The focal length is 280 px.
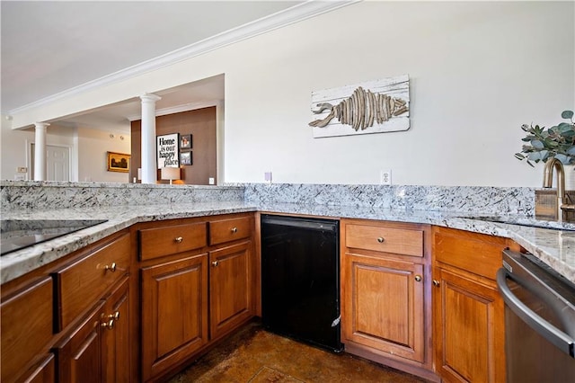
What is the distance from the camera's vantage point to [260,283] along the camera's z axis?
1.95 metres

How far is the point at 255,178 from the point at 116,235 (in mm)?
1564

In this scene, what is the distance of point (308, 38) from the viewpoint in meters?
2.29

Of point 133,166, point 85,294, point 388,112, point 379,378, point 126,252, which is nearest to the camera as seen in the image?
point 85,294

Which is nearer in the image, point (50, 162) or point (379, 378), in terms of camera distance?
point (379, 378)

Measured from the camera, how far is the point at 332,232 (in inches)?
64.1

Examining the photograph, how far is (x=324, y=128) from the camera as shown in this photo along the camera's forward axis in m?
2.21

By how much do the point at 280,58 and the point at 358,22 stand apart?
2.29ft

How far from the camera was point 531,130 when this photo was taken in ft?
4.28

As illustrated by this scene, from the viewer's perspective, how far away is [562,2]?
152cm

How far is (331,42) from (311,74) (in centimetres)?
27

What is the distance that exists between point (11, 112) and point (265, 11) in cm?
630

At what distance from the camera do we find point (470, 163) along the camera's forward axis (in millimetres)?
1721

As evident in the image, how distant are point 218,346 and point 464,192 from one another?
1.83m

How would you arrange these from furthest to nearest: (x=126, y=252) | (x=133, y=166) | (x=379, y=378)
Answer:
(x=133, y=166) → (x=379, y=378) → (x=126, y=252)

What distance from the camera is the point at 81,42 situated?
2881mm

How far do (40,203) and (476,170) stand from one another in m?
2.43

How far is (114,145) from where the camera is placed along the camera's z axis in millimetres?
7203

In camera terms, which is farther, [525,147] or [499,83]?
[499,83]

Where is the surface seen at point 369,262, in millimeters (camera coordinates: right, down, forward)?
(455, 395, 1533)

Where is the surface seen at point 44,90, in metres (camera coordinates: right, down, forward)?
(-3.83, -1.59, 4.37)

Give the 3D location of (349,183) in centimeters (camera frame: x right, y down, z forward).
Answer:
(47, -6, 211)

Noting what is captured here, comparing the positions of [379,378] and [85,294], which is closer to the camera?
[85,294]
